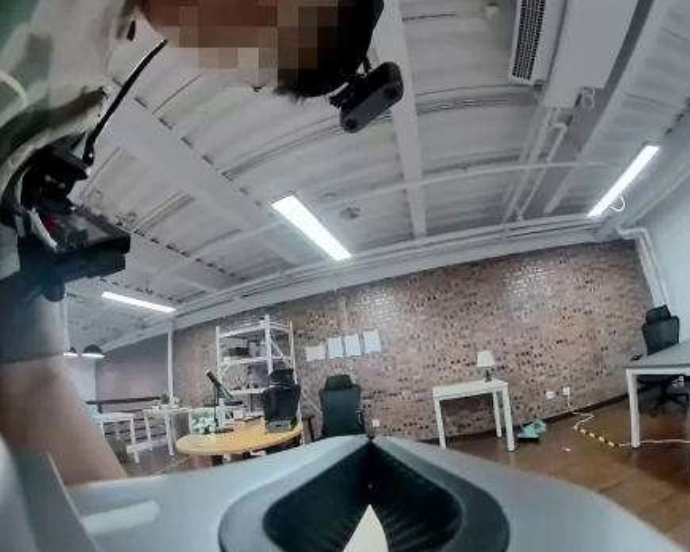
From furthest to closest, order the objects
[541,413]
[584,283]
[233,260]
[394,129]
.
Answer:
[233,260]
[584,283]
[541,413]
[394,129]

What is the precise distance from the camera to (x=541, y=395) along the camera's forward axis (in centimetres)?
211.0

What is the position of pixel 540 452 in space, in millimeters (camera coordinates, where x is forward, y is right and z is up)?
(1417, 1835, -1602)

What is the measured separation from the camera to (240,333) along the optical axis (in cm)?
319.1

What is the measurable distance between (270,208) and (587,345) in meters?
4.207

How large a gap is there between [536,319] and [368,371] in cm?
230.9

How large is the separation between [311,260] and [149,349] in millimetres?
4098

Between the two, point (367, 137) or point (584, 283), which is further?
point (584, 283)

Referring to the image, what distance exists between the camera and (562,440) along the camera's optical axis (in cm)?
146.3

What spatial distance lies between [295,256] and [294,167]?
1.270 meters

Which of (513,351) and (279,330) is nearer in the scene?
(513,351)

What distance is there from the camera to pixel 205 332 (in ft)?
13.210

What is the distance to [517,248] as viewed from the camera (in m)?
2.669

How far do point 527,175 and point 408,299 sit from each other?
1.975 meters

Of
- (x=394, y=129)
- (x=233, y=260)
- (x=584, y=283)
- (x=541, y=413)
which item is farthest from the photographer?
(x=233, y=260)

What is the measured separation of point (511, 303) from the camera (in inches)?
102.37

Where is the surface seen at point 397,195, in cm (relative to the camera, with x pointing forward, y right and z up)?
(258.7, 55.7, 89.0)

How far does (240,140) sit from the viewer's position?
1781mm

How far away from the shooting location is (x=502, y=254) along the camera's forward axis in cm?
271.4

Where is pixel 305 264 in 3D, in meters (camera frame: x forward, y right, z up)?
(3.356, -0.549, 0.170)

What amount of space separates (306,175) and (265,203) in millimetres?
590

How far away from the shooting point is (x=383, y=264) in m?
3.203

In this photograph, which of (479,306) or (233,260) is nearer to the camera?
(479,306)
